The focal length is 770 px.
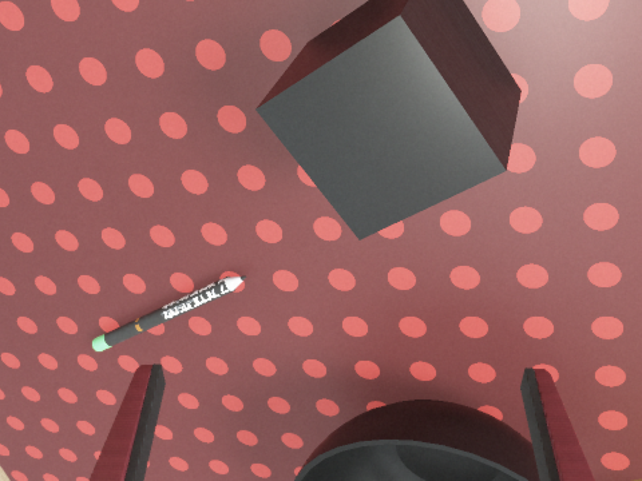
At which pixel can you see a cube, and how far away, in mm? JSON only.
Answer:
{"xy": [396, 110], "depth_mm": 234}

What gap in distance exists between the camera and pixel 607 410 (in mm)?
357

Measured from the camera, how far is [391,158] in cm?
24.5

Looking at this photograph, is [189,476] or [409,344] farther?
[189,476]

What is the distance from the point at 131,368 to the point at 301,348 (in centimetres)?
11.1

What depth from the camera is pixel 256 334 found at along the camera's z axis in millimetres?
395

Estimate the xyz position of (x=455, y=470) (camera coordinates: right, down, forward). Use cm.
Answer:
(7.1, 12.1, 40.6)

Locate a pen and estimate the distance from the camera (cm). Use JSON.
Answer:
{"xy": [167, 311], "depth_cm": 39.2}

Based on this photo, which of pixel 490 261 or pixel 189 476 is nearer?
pixel 490 261

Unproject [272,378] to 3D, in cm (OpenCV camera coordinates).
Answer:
(-2.6, 7.3, 41.1)

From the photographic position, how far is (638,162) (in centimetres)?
28.3

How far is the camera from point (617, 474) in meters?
0.38

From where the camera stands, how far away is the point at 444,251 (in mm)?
331

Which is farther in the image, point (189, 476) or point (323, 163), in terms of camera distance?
point (189, 476)

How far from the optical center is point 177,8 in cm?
30.0

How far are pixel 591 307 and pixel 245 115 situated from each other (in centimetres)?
16.6

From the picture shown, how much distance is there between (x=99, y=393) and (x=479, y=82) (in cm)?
31.7

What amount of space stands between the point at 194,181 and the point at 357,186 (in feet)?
0.38

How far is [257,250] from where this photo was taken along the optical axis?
14.22 inches
